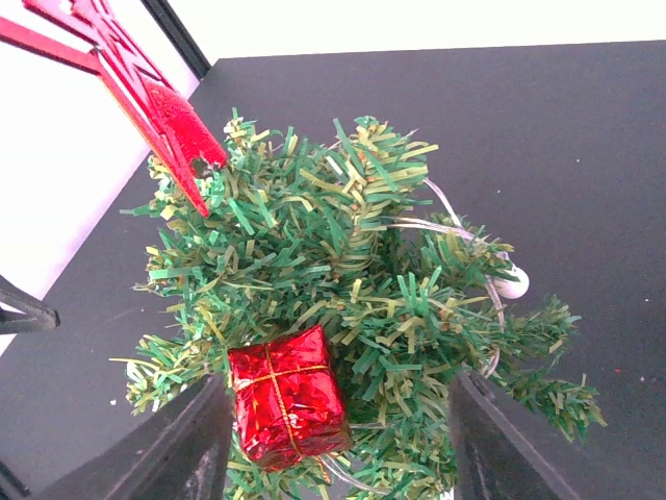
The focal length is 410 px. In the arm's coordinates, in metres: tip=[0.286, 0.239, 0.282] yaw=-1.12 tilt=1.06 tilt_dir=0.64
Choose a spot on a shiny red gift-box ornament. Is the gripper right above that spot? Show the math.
Shiny red gift-box ornament: at (289, 410)
Going straight down, the gripper lands at: (386, 427)
Error right in the image ≈ -0.022 m
Error up in the image ≈ 0.002 m
Image right, in the arm's axes = (cos(yaw), sin(yaw)) = (cos(-1.12), sin(-1.12)) = (0.436, -0.900)
Image up, in the arm's axes = (-sin(yaw), cos(yaw)) = (0.900, 0.436)
Move = error right · image right + error up · image up = -0.022 · (0.436, -0.900) + 0.002 · (0.900, 0.436) = (-0.008, 0.021) m
Target = tip + move = (0.286, 0.239) + (-0.008, 0.021) = (0.278, 0.260) m
Distance to move = √((-0.008)² + 0.021²) = 0.022 m
Lined up (within 0.02 m)? 0.022 ≥ 0.02, so no
